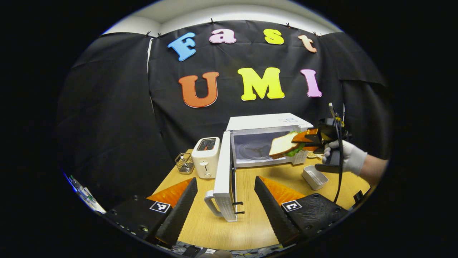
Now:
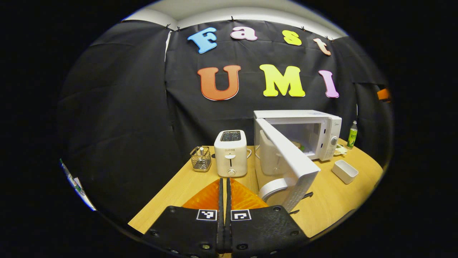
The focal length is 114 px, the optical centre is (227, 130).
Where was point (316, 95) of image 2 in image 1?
[297, 96]
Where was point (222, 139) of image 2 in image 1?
[199, 147]
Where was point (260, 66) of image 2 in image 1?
[238, 71]
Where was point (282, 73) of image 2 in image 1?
[261, 76]
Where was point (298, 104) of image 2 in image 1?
[277, 106]
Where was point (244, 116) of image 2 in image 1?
[224, 121]
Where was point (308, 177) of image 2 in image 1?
[220, 195]
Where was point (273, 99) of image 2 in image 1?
[252, 102]
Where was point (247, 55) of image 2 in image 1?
[226, 60]
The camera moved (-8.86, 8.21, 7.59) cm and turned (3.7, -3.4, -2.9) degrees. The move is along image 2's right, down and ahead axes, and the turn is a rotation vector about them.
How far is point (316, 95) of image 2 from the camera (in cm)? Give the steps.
Same point in image 1: (297, 96)
Lens distortion: too large to triangulate
Depth ≈ 67.1 cm
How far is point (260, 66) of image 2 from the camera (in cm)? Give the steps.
Same point in image 1: (238, 71)
Lens distortion: too large to triangulate
Depth ≈ 68.5 cm
